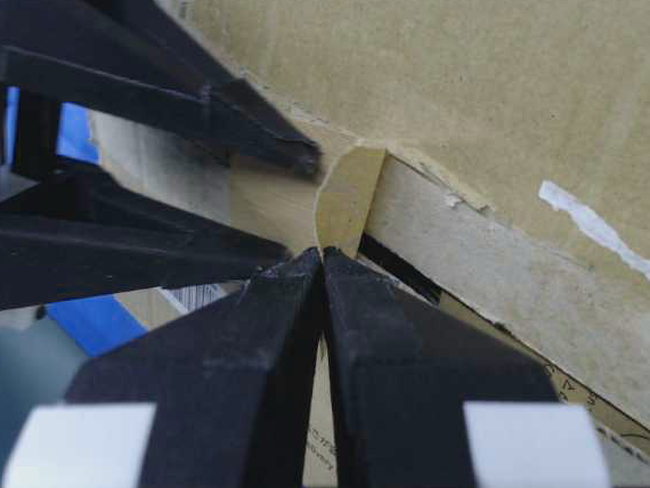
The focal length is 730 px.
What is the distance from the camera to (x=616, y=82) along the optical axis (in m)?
0.136

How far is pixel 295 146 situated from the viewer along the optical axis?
180mm

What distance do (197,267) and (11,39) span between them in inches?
2.59

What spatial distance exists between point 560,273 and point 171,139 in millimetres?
133

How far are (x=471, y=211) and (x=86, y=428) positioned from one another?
114 millimetres

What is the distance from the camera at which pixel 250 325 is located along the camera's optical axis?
94mm

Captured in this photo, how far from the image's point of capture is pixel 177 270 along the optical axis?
178 millimetres

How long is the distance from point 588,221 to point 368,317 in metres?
0.067

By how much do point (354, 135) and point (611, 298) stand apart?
2.96 inches

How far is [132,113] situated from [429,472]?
0.121m

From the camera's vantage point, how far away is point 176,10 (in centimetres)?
22.4

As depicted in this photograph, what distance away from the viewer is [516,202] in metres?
0.155

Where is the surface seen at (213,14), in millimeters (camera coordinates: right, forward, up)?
(-33, 213, 68)

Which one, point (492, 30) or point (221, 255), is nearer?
point (492, 30)

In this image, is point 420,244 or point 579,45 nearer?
point 579,45

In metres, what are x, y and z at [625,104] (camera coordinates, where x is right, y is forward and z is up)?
(0.056, 0.135, 0.026)

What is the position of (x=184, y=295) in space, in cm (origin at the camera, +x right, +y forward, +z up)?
(-5.1, 26.4, -1.9)

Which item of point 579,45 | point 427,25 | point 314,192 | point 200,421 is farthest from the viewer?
point 314,192

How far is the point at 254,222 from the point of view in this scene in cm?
21.3

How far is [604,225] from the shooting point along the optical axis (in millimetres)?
143

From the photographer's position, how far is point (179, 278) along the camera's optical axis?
0.180 m

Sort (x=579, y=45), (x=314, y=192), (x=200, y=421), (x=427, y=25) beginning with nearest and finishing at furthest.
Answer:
(x=200, y=421)
(x=579, y=45)
(x=427, y=25)
(x=314, y=192)

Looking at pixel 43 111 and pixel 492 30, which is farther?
pixel 43 111
